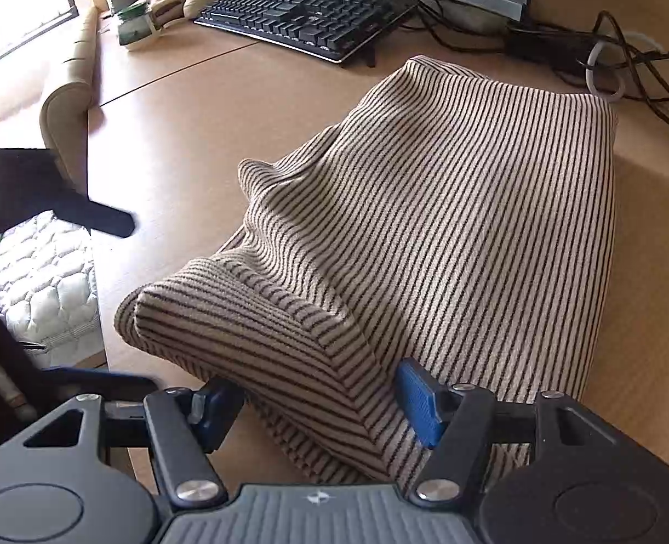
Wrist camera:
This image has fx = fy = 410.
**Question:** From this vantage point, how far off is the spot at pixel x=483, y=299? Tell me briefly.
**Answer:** It's 160 mm away.

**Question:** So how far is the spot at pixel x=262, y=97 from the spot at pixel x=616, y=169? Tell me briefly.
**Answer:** 311 mm or so.

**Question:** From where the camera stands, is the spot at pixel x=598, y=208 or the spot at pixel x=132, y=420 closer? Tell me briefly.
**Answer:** The spot at pixel x=132, y=420 is closer.

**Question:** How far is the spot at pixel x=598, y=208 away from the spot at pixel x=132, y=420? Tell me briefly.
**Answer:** Looks like 206 mm.

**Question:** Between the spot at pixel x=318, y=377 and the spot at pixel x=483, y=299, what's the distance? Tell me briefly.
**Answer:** Looks like 78 mm.

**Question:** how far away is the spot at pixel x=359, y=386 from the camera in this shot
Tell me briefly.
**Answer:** Looks like 128 mm.

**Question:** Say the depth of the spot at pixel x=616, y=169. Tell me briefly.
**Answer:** Around 252 mm.

